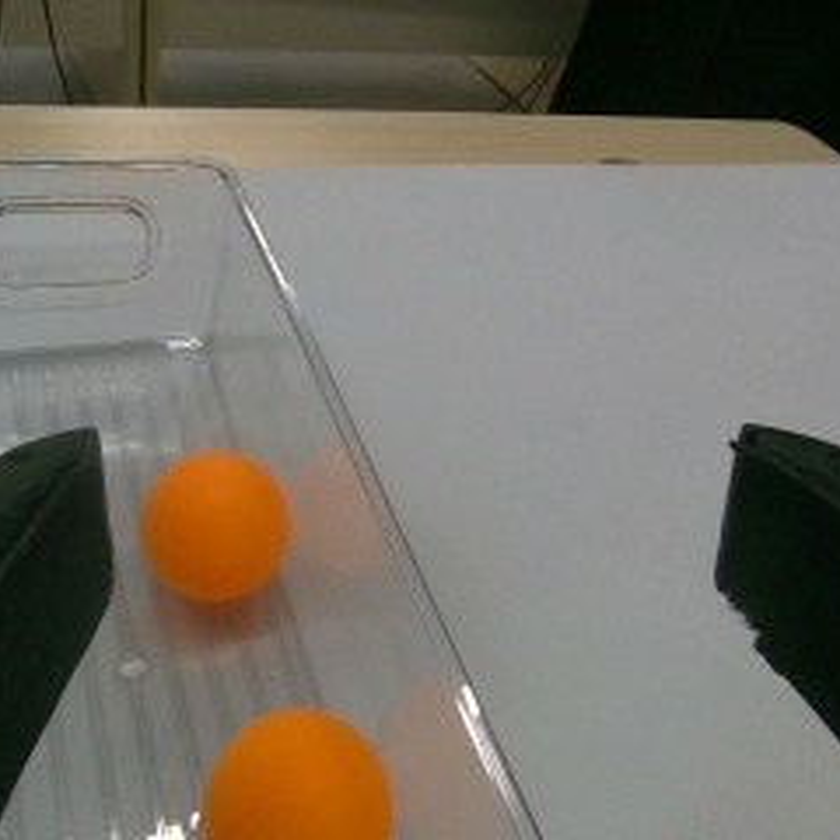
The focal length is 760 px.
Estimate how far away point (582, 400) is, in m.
0.31
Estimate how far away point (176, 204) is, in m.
0.24
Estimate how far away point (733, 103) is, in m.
1.22
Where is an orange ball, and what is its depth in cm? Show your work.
Location: (211, 519)
Edges: (160, 580), (266, 473)
Size in the image = √((266 - 160)² + (580 - 473)²) = 151 px
Physical size ≈ 4.0 cm
Distance = focal length · physical size / size in the image = 760 · 4.0 / 151 = 20.1 cm
